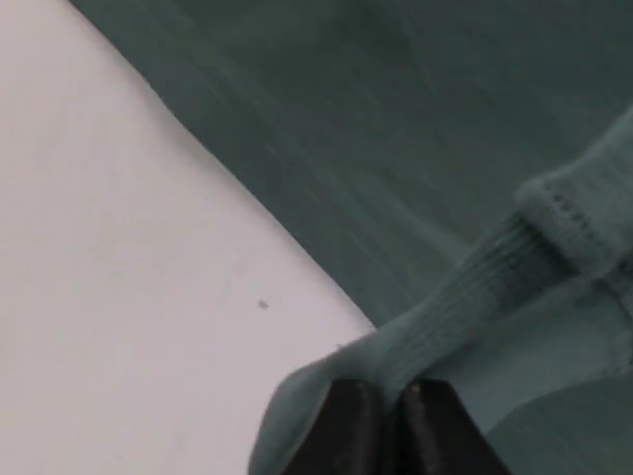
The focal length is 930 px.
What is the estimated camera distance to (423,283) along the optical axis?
278 mm

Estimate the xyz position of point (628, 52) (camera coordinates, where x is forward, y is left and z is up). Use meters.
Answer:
(0.242, -0.082, 0.049)

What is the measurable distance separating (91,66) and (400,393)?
0.208 meters

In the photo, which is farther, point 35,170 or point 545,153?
point 35,170

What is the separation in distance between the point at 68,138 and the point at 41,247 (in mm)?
40

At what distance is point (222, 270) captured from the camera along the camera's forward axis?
0.299 meters

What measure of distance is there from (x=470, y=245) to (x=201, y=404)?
10.9cm

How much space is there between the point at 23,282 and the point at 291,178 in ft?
0.346

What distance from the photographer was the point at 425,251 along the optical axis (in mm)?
275

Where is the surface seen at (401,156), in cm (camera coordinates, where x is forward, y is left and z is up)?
(26.9, -2.5, 2.4)

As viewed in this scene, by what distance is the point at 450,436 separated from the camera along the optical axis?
0.321 feet

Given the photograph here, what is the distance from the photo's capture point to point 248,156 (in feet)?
0.927

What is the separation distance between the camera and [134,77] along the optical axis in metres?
0.286

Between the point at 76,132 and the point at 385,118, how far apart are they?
0.329 ft

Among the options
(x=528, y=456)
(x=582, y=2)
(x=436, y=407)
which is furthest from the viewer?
(x=528, y=456)

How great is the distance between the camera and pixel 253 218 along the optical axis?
0.952 ft

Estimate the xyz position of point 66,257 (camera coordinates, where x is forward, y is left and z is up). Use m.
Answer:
(0.314, 0.082, -0.007)

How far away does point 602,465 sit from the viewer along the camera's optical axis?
0.927 feet

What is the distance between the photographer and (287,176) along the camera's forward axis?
0.921ft

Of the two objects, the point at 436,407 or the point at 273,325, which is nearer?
the point at 436,407

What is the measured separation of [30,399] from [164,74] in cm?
13.1

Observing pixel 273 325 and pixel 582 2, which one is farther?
pixel 273 325

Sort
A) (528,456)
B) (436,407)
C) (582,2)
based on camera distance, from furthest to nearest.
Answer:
1. (528,456)
2. (582,2)
3. (436,407)
